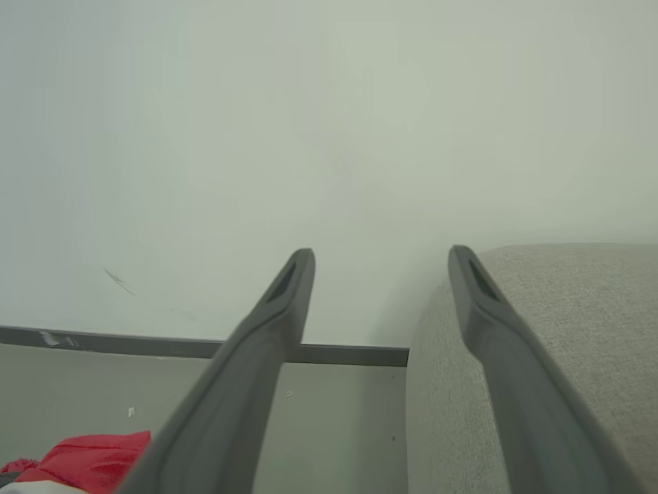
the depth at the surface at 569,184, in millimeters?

The surface at 569,184 sits about 355mm away.

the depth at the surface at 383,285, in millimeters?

The surface at 383,285 sits about 481mm away.

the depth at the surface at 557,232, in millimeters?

The surface at 557,232 sits about 390mm away.

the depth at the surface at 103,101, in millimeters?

The surface at 103,101 sits about 392mm away.

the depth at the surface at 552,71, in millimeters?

The surface at 552,71 sits about 298mm away.

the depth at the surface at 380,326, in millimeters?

The surface at 380,326 sits about 530mm away.

